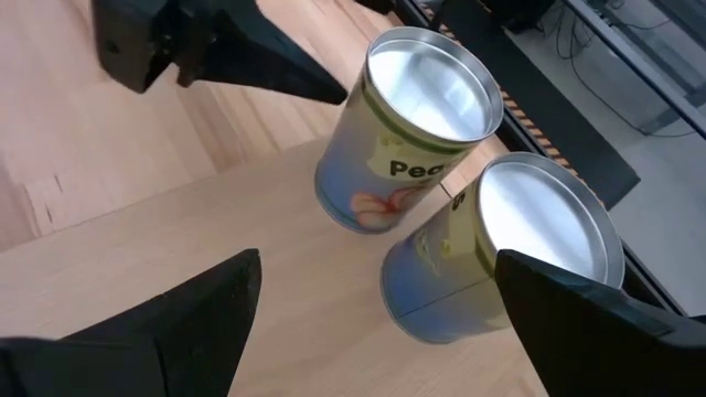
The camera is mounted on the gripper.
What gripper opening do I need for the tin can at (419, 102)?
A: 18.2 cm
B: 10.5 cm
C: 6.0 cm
C
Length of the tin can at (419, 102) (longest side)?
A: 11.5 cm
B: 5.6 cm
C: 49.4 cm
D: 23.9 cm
A
